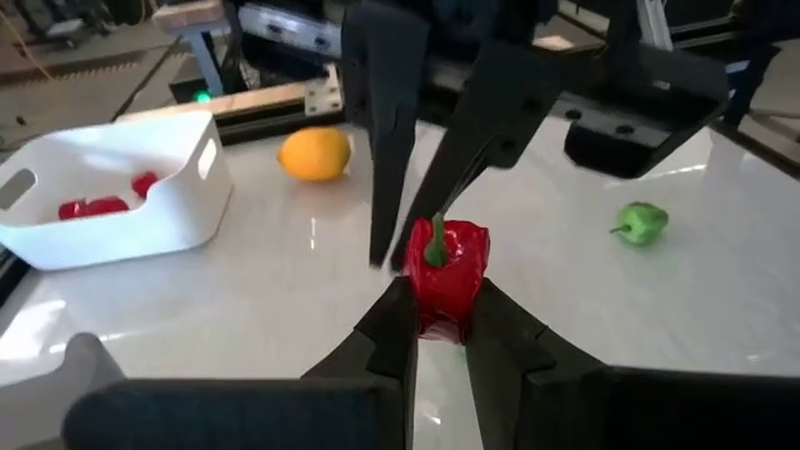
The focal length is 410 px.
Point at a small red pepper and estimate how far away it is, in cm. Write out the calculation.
Pixel: (445, 270)
Opposite edges: (434, 337), (452, 220)
Size in pixels = sqrt((452 - 434)^2 + (337 - 220)^2) = 118 px
True size ≈ 2.9 cm
Depth = focal length * true size / size in pixels = 410 * 2.9 / 118 = 10.1 cm
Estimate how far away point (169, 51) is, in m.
3.808
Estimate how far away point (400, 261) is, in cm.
12.5
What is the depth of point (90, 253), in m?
0.368
